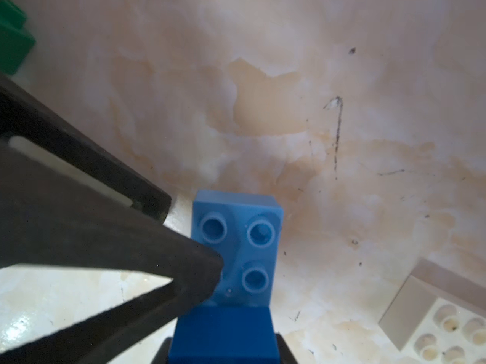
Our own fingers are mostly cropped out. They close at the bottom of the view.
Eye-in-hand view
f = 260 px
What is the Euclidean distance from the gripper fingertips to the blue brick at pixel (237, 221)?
1.9 inches
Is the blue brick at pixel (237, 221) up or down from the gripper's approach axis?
up
